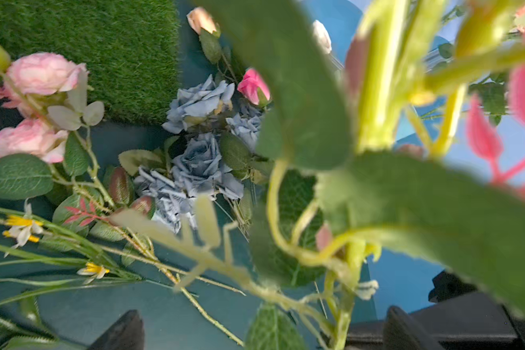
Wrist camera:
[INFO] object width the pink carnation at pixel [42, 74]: 1.4 in
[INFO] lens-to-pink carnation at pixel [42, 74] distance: 8.9 in
